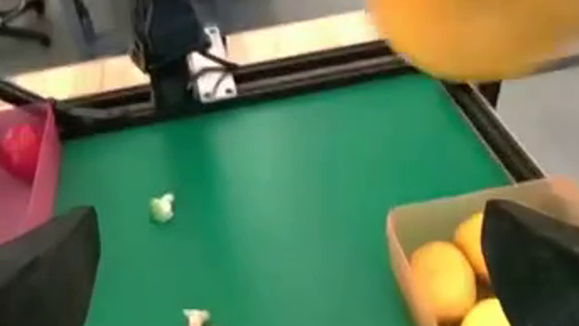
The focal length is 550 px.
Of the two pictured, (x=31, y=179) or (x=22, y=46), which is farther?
(x=22, y=46)

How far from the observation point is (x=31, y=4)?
8.618 feet

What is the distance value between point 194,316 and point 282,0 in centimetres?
242.6

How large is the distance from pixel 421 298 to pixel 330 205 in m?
0.18

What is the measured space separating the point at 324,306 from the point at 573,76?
2.00m

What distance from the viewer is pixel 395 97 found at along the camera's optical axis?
772mm

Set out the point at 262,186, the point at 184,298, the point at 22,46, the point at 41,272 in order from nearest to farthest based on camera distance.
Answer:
the point at 41,272, the point at 184,298, the point at 262,186, the point at 22,46

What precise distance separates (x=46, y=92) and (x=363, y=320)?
600 millimetres

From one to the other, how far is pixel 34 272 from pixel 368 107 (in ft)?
2.31

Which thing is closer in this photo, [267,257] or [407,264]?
[407,264]

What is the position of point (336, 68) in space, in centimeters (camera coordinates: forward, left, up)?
(81.2, -6.6, 13.8)

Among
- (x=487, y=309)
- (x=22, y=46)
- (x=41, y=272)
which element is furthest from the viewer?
(x=22, y=46)

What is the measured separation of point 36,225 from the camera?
1.915 ft

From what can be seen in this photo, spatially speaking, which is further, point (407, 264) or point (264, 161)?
point (264, 161)

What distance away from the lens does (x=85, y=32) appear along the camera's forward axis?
230.0cm

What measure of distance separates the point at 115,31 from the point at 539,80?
1.80 meters

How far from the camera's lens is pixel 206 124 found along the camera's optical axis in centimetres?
75.1

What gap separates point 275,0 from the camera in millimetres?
2753

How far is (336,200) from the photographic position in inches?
25.24

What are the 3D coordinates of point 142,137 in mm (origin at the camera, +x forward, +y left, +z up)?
(738, 201, 35)

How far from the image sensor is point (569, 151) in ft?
6.28

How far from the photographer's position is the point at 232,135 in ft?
2.40

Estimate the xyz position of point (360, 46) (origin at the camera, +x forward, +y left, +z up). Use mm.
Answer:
(835, -103, 175)
